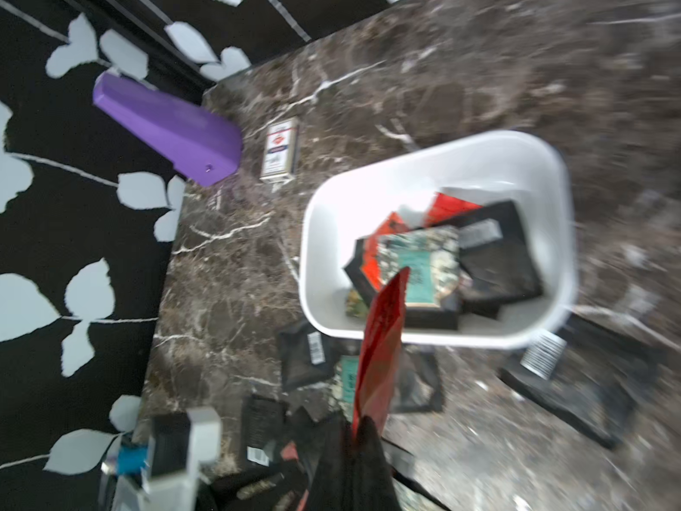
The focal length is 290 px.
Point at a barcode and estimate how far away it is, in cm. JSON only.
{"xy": [539, 360], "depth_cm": 25.0}
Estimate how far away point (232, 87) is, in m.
0.584
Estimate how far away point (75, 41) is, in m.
0.487
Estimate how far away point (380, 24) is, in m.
0.412
